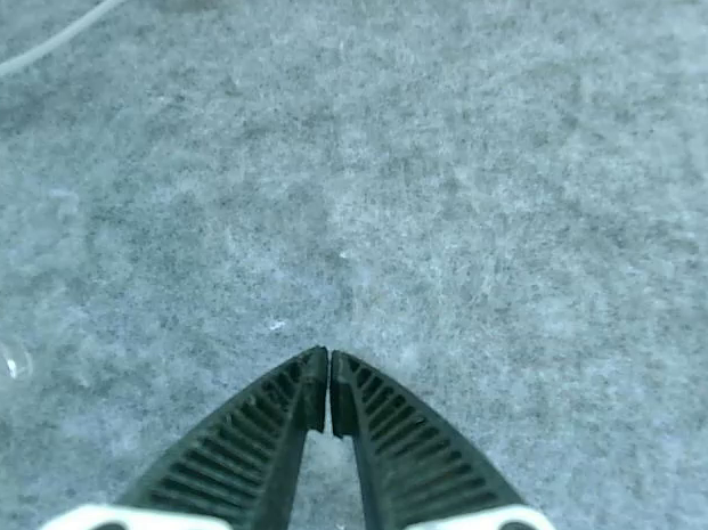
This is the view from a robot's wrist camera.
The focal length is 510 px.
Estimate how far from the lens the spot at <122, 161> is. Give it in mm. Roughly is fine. 173 millimeters
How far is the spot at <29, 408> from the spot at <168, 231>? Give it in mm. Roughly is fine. 64 millimeters
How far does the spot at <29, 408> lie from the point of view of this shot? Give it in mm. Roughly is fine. 151 millimeters
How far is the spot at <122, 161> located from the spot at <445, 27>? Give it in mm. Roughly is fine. 118 millimeters
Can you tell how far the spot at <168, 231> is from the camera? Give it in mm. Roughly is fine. 164 millimeters
